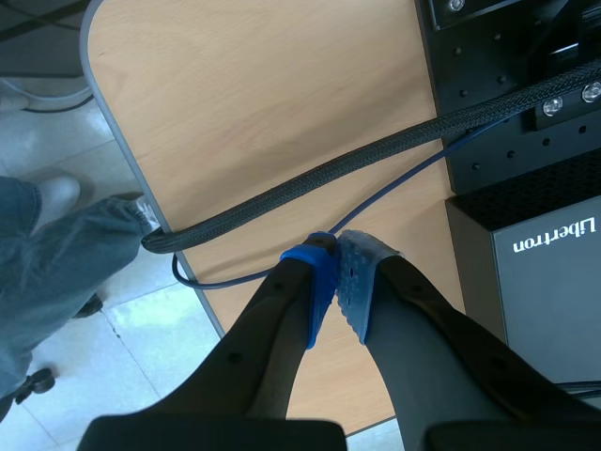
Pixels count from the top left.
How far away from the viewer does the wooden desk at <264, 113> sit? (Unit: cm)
28.5 centimeters
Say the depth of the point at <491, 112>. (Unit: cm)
25.6 centimeters
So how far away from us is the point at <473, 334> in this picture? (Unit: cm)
7.3 centimeters
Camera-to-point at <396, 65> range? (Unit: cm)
27.9 centimeters
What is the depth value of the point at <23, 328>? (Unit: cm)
66.5 centimeters
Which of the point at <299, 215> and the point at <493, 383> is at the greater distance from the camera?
The point at <299, 215>
